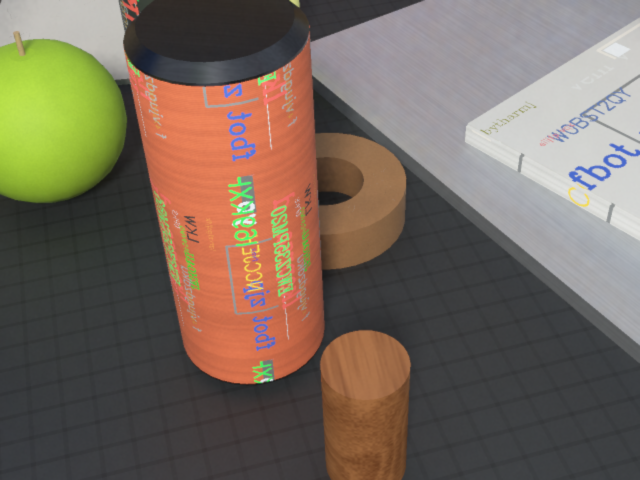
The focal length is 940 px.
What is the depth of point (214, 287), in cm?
30.2
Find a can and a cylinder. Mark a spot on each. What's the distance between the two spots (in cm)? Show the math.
Can: at (233, 178), depth ≈ 27.1 cm
Cylinder: at (365, 406), depth ≈ 27.2 cm
Gap in the image plane ≈ 7.6 cm
Depth gap = 27.2 - 27.1 = 0.1 cm
Total distance = √(gap in the image plane² + depth gap²) = √(7.6² + 0.1²) = 7.6 cm
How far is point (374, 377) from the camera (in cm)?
27.6
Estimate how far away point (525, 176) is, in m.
0.408
